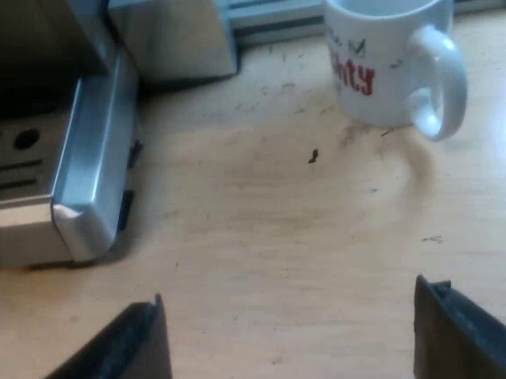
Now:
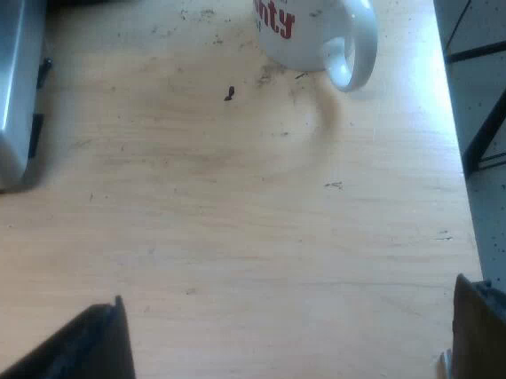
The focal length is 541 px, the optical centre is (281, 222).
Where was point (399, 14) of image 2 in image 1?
[487, 66]
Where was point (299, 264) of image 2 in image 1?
[399, 327]
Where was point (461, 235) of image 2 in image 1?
out of view
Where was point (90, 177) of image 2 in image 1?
[176, 246]
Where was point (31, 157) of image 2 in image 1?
[120, 230]
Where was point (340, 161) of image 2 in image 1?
[437, 214]
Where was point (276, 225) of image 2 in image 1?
[370, 285]
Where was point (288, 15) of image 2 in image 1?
[368, 70]
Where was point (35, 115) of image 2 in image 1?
[126, 192]
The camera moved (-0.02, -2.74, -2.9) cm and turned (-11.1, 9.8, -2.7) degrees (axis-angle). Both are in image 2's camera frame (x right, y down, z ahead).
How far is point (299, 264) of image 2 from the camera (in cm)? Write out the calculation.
Same point in image 1: (399, 327)
Lens distortion: small
Corrected for the turn = (399, 327) rotated by (11.1, -9.8, 2.7) degrees = (301, 223)
Parallax in y = 223 - 264 = -41 px
Pixels from centre = 223 - 222 = 1 px
Depth = (focal length * move down - pixels from centre * move ahead) / parallax = (541 * (-2.74) - 1 * (-2.9)) / (-41) = (-1482.34 - (-2.9)) / (-41) = -1479.44 / (-41) = 36.1 cm
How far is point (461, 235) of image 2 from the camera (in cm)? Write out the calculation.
Same point in image 1: out of view, so can't triangulate
Estimated depth ≈ 36.3 cm
